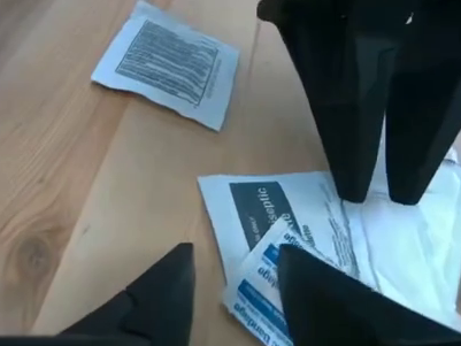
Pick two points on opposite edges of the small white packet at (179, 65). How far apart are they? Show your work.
Actual span ≈ 4.4 cm
Opposite edges: (114, 39), (231, 86)
Span in the image = √((231 − 114)² + (86 − 39)²) = 126 px
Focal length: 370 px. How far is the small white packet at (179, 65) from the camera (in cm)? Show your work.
Depth = focal length × actual span / span in the image = 370 × 4.4 / 126 = 12.9 cm
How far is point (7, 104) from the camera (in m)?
0.103
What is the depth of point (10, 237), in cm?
8.7
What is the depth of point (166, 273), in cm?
8.4
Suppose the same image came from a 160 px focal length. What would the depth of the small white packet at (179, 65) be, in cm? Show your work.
Depth = focal length × actual span / span in the image = 160 × 4.4 / 126 = 5.6 cm
